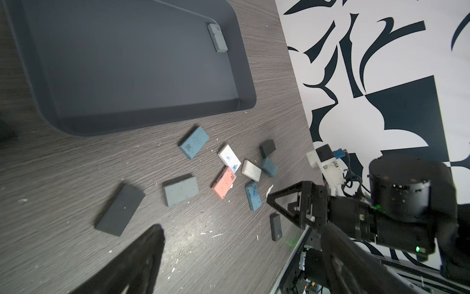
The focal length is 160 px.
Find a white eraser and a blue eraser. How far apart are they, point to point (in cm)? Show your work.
White eraser: pixel (250, 169), depth ≈ 32.6 cm
Blue eraser: pixel (198, 138), depth ≈ 25.2 cm
Difference in the image plane ≈ 10.3 cm
Depth difference = 32.6 - 25.2 = 7.4 cm
Distance = √(difference in the image plane² + depth difference²) = √(10.3² + 7.4²) = 12.7 cm
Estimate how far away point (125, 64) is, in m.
0.204
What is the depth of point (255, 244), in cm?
31.8
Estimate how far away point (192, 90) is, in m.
0.265
